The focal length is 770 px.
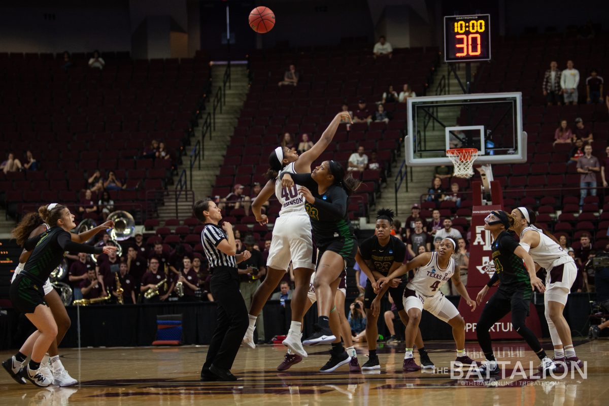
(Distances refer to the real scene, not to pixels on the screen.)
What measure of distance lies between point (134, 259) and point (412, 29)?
52.4ft

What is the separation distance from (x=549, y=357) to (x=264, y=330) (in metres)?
6.62

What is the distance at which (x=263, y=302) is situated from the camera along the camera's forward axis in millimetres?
8688

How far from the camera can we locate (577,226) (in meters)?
16.6

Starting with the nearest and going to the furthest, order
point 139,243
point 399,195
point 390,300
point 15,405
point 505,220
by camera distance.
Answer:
point 15,405 → point 505,220 → point 390,300 → point 139,243 → point 399,195

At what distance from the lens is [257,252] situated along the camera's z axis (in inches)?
610

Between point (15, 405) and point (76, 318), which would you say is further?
point (76, 318)

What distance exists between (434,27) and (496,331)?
18326 mm

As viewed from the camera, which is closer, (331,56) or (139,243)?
(139,243)

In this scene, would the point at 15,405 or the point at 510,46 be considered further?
the point at 510,46

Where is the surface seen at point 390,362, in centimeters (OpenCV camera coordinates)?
(109, 202, 981)

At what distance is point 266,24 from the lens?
1447 cm

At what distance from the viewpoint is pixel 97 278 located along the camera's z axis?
1647 cm

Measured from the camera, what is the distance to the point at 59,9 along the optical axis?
31172 mm

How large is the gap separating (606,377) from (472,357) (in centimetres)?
261

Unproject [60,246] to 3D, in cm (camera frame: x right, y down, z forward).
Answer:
(-264, 47, 834)

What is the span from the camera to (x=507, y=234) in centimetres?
822

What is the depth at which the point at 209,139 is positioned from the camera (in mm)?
24984

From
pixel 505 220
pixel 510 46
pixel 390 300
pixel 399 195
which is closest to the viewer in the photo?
pixel 505 220

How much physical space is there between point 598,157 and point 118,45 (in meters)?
19.8

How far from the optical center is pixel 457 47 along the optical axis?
14.9m

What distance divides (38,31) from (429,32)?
15512mm

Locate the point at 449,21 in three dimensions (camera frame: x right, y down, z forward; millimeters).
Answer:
(2798, -3503, 14898)
